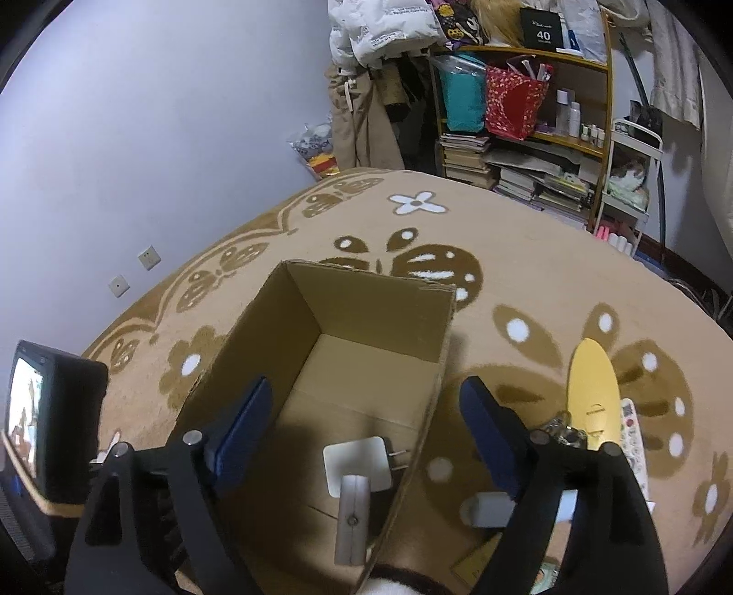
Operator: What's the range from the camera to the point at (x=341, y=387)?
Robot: Roughly 25.9 cm from the viewpoint.
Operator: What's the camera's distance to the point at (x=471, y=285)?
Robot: Roughly 30.9 cm.
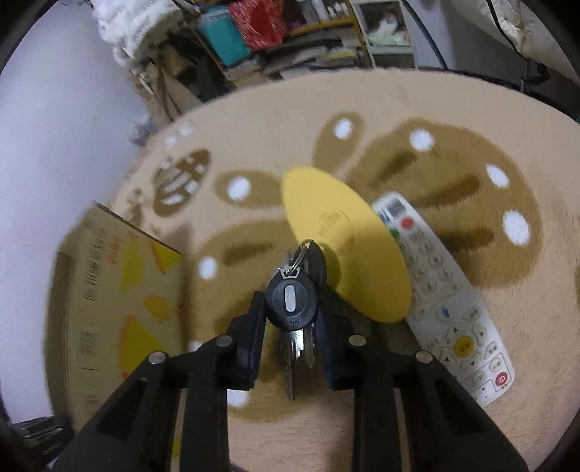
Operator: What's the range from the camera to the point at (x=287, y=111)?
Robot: Roughly 25.0 cm from the viewpoint.
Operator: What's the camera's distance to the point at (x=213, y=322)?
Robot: Roughly 16.5 cm.
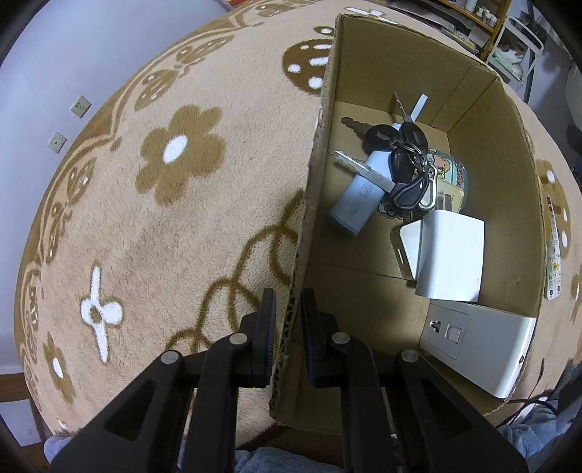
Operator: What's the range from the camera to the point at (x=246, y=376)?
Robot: Roughly 6.4 cm from the viewpoint.
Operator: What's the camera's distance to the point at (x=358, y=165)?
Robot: Roughly 15.3 cm.
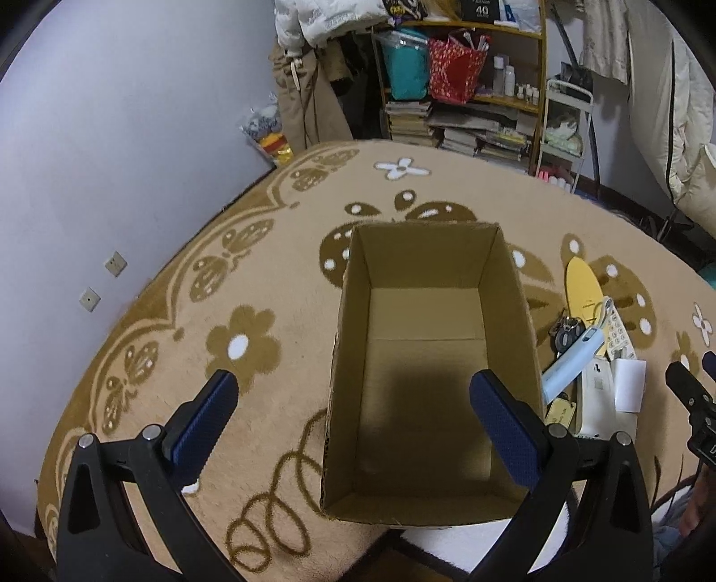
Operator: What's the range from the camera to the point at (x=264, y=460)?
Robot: Roughly 24.2 cm from the viewpoint.
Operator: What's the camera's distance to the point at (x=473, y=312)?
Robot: Roughly 30.0 cm.
